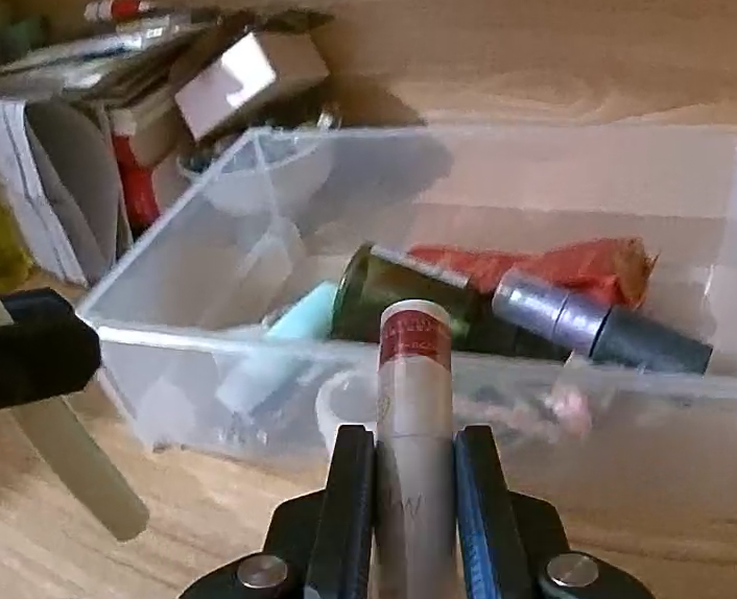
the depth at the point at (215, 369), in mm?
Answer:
It's about 221 mm away.
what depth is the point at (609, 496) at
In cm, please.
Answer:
The depth is 20.4 cm.
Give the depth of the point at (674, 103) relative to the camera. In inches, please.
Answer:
Its depth is about 13.4 in.
